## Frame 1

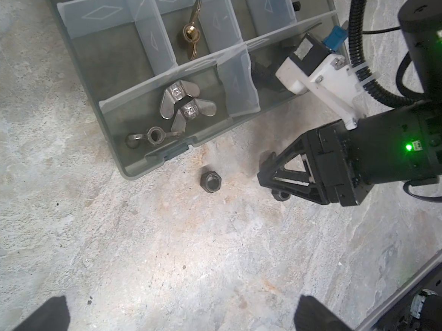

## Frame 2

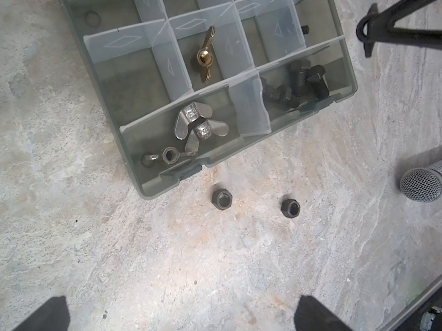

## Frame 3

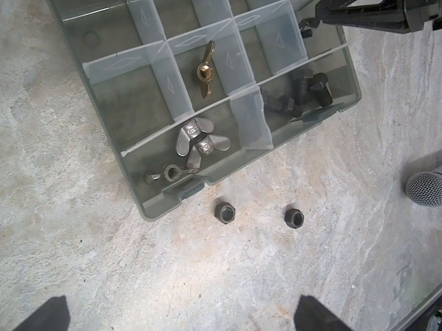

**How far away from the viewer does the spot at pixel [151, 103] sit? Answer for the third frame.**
Its depth is about 26.1 centimeters.

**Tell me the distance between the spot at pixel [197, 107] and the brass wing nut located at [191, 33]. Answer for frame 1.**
I'd say 7.7 centimeters.

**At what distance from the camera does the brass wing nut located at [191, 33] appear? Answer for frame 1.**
Looks like 27.2 centimeters.

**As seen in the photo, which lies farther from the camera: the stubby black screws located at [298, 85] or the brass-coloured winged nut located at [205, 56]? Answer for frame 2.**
The stubby black screws is further away.

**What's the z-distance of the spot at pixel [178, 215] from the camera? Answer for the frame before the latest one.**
27.8 centimeters or so.

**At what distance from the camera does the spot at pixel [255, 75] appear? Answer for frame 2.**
I'd say 26.1 centimeters.

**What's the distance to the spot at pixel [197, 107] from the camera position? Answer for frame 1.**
Roughly 26.8 centimeters.

